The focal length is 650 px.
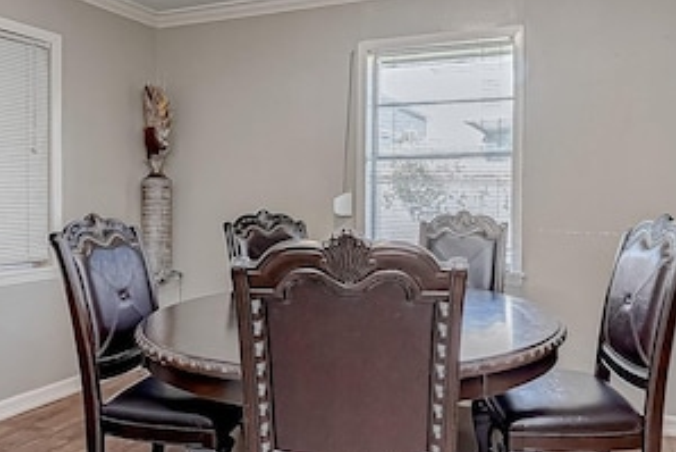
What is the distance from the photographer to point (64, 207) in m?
3.87

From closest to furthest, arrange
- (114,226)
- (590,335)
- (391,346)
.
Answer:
(391,346) → (114,226) → (590,335)

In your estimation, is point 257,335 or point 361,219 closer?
point 257,335

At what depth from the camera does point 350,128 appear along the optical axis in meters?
3.94

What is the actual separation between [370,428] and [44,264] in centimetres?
295

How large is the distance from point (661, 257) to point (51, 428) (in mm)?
2968

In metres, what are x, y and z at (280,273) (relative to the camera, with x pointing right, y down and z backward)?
(-0.12, 0.10, -1.43)

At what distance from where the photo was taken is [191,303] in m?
2.82

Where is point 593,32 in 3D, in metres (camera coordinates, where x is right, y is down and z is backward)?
(1.34, -1.01, -3.30)

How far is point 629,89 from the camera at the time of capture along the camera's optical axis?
3231 millimetres

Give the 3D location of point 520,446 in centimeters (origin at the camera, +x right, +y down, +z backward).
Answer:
(59, 71, -208)

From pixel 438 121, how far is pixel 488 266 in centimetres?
105

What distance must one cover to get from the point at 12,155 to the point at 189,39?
142cm

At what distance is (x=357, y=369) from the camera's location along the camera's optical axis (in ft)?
4.79

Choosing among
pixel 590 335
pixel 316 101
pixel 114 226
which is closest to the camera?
pixel 114 226

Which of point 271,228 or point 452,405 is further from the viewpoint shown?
point 271,228

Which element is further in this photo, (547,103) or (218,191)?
(218,191)

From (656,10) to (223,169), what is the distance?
8.98 ft

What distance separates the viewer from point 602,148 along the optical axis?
3300 mm

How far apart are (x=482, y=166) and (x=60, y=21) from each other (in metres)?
2.60

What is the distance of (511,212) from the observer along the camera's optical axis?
355cm

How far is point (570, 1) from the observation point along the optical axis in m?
3.35

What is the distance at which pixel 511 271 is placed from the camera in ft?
11.6
